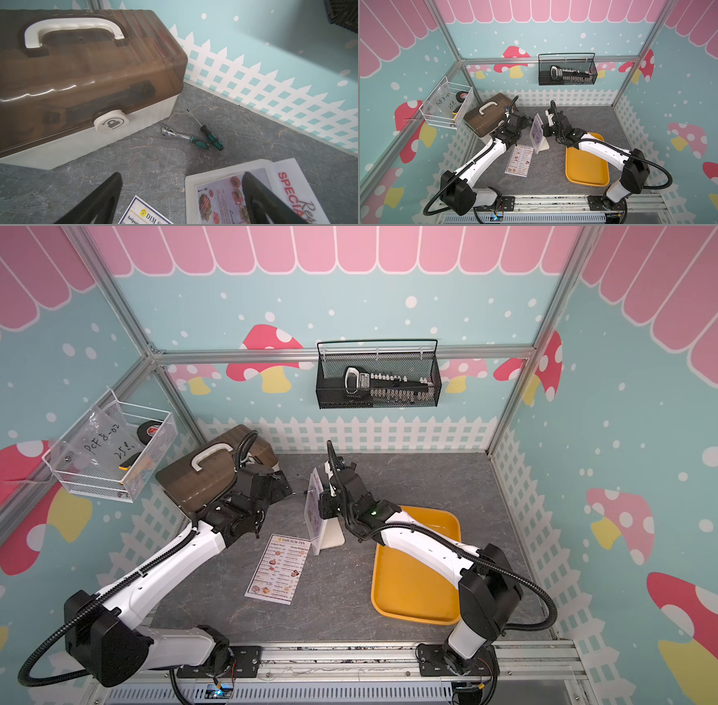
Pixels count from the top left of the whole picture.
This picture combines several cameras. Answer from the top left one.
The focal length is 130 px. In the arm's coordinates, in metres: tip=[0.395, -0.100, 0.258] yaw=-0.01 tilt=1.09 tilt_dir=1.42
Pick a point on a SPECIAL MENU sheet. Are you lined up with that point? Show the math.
SPECIAL MENU sheet: pixel (286, 170)
Going straight down, the gripper lands at: (153, 194)
Gap right in the picture ~ 0.138 m
Gap up in the picture ~ 0.015 m
Picture right, in the arm's axes = (cos(yaw), sin(yaw)) = (cos(-0.01), sin(-0.01)) = (1.000, -0.010)
Picture up, in the arm's axes = (-sin(yaw), cos(yaw)) = (0.010, 1.000)
Move = gap right * picture right + gap up * picture up = 0.138 * (1.000, -0.010) + 0.015 * (0.010, 1.000) = (0.138, 0.014) m
New position = tip + move = (0.395, -0.100) + (0.138, 0.014) = (0.533, -0.086) m
Length of the move = sqrt(0.138**2 + 0.014**2) = 0.139 m
Lined up (within 0.02 m)? 0.139 >= 0.02, so no
